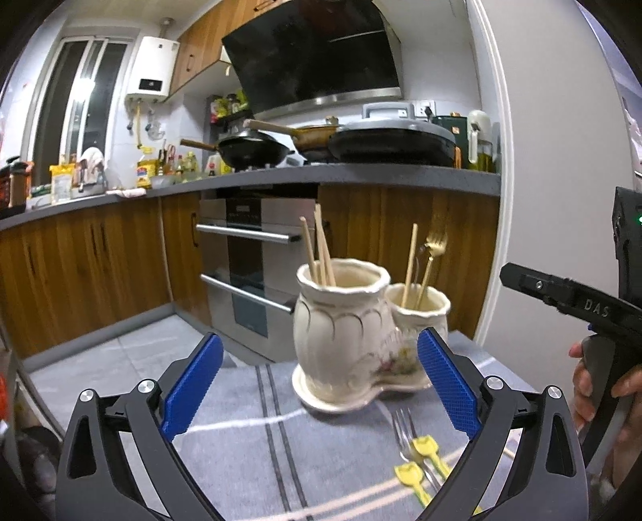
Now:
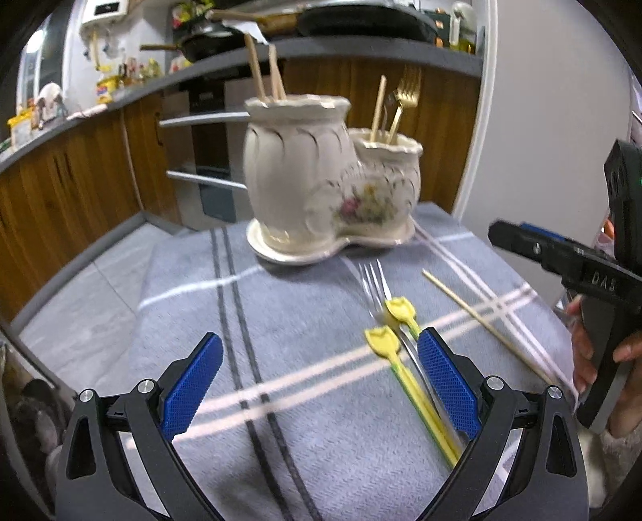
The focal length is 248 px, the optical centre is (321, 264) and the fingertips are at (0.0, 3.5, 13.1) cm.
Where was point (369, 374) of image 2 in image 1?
[396, 499]
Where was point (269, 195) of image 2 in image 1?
[318, 362]
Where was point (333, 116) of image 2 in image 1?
[376, 297]
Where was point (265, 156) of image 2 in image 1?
[316, 333]
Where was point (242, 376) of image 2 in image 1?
[290, 502]
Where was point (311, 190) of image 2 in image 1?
[355, 362]
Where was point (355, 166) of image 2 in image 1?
[393, 334]
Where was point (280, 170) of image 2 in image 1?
[330, 345]
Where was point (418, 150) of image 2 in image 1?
[446, 309]
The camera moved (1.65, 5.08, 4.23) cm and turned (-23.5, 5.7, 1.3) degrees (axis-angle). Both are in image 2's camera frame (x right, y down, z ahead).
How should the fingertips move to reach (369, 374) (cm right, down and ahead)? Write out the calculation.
Same point in image 1: (396, 499)
Lens distortion: too large to triangulate
Depth by eye ~ 15.9 cm
Right of the camera ~ 3.4 cm
Down from the camera ~ 7.7 cm
From the fingertips = (right, down, depth) - fingertips = (3.4, 7.7, 15.9) - (0.0, 3.5, 13.1) = (3.4, 4.2, 2.8) cm
Between the fingers? no
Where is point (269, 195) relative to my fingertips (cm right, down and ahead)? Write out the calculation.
Same point in image 1: (318, 362)
Lens distortion: too large to triangulate
Depth by eye ~ 18.3 cm
Right of the camera ~ -4.0 cm
Down from the camera ~ -5.3 cm
From the fingertips = (right, down, depth) - fingertips = (-4.0, -5.3, 18.3) - (0.0, 3.5, 13.1) = (-4.0, -8.8, 5.2) cm
Between the fingers? no
